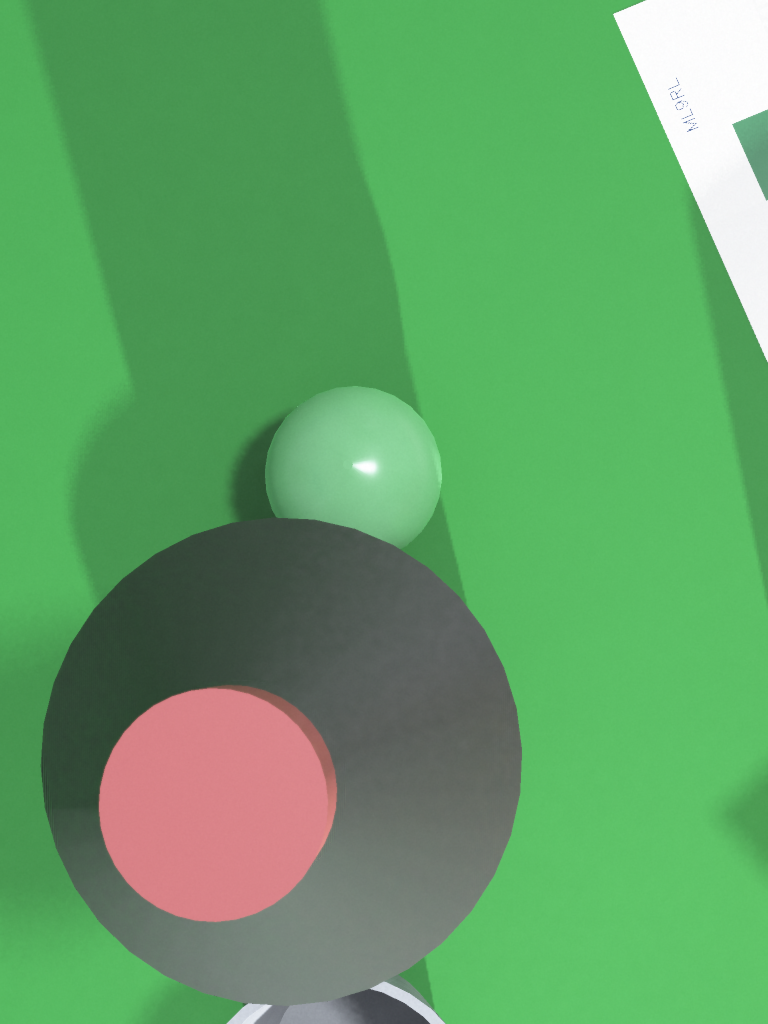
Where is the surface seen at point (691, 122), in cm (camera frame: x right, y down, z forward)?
(10.6, -13.4, 51.8)

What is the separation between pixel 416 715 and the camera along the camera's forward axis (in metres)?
0.243

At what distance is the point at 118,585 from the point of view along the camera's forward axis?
10.91 inches

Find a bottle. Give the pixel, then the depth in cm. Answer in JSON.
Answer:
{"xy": [281, 761], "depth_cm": 19.6}

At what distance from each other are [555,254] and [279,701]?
338 millimetres

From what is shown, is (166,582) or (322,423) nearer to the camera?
(166,582)

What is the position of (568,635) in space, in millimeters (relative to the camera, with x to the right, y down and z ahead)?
(62, 41, 505)

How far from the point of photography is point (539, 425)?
0.511 m

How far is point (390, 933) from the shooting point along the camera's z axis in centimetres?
25.4

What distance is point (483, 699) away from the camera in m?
0.263

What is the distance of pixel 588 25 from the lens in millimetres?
523

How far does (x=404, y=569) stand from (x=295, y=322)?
0.260 m

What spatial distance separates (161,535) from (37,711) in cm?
7.3

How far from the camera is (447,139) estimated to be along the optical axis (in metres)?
0.521

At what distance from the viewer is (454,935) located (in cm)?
49.8

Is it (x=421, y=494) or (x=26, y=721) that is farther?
(x=26, y=721)

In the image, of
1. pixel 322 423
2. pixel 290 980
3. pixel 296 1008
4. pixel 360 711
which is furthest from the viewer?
pixel 296 1008

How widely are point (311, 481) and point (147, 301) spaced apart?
107 millimetres
